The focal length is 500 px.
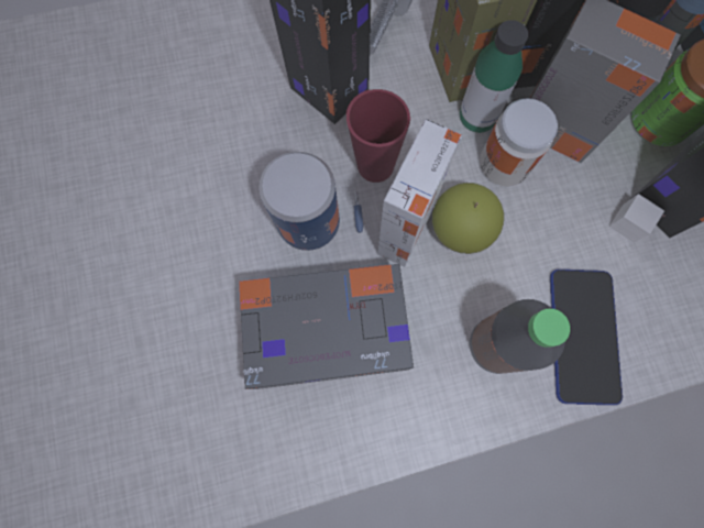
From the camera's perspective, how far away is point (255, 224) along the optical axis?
1.947 ft

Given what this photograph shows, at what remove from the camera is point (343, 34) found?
49.0 cm

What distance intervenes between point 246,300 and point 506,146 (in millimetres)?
317

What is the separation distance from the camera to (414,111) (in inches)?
24.67

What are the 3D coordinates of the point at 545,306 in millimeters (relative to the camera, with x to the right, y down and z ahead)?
(174, 38, 436)

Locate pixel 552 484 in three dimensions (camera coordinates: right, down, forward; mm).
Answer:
(507, 558, 1218)

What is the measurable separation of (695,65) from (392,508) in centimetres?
111.4

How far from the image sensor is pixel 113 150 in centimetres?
62.0

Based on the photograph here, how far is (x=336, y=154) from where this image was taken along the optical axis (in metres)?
0.61

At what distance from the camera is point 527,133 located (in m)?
0.51

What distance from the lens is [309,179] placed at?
1.599 feet

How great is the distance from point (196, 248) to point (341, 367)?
0.755 feet

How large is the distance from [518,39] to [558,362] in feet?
1.13

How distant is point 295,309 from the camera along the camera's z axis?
0.50 m

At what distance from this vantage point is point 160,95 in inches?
25.10

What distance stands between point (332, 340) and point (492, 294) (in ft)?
0.66

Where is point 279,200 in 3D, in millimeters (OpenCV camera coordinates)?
(-69, -61, 483)
